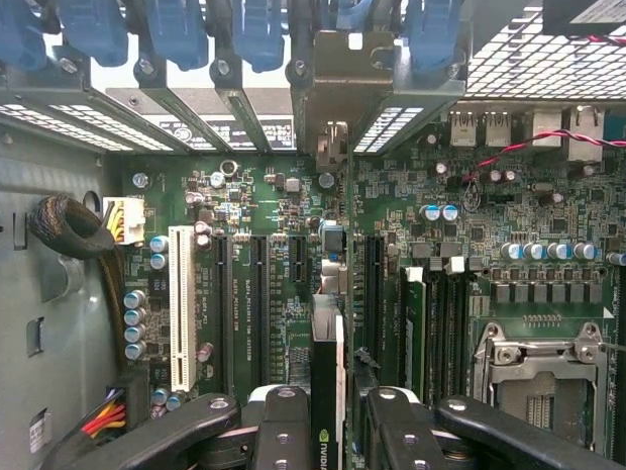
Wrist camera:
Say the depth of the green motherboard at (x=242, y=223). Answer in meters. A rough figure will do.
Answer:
0.22 m
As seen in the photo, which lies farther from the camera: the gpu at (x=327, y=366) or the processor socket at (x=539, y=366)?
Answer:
The processor socket
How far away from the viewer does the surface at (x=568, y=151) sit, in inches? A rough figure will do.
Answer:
7 in
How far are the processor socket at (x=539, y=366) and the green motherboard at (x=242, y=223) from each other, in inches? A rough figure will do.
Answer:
7 in
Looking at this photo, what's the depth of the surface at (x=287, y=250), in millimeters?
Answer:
216 mm
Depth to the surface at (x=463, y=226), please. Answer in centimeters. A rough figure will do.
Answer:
22 cm
